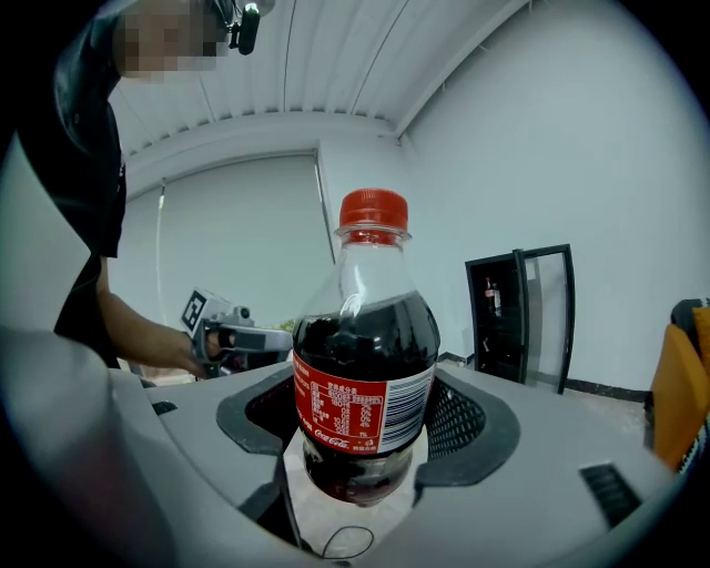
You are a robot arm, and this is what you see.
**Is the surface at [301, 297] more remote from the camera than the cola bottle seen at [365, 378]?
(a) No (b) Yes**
b

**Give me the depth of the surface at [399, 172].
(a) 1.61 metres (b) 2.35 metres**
a

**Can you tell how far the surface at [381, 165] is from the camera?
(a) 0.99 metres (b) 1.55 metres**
b

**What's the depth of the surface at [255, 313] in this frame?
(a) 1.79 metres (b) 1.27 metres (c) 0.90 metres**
b

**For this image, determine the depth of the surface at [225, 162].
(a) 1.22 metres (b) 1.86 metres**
a

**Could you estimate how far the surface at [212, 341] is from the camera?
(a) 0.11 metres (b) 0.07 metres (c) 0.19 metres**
c

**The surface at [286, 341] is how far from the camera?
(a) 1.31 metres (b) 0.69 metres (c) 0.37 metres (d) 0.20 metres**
d

